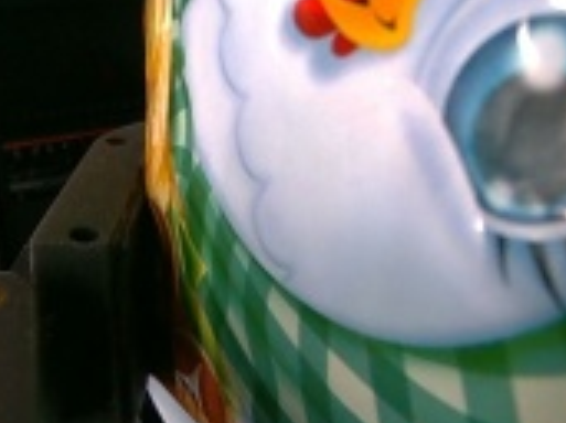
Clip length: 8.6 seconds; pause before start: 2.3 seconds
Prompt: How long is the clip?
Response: 8.6 seconds

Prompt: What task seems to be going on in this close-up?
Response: Unclear, perhaps handling a printed item

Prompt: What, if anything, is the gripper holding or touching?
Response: Can't tell; no clear grip is visible

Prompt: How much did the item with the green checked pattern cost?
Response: The photo can't show what it cost.

Prompt: What's the distance to the cartoon bird at pixel column 511, row 117 from the camera position? [m]
Response: 0.06 m

